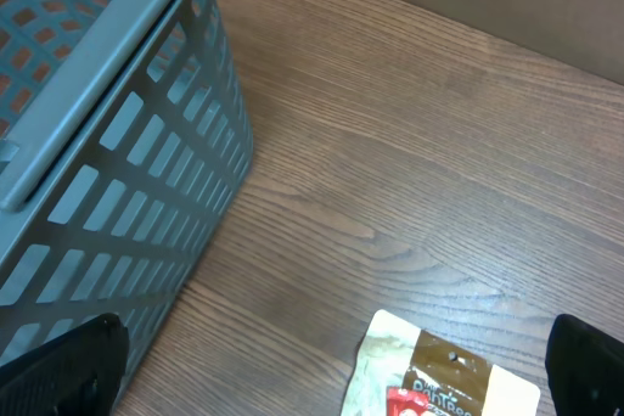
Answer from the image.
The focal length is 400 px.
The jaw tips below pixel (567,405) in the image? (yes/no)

no

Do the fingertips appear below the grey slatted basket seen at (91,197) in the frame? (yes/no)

yes

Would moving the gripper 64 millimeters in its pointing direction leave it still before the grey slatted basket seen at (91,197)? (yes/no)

yes

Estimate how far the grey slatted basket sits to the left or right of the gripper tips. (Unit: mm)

105 millimeters to the left

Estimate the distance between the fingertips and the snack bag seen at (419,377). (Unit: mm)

285 millimeters

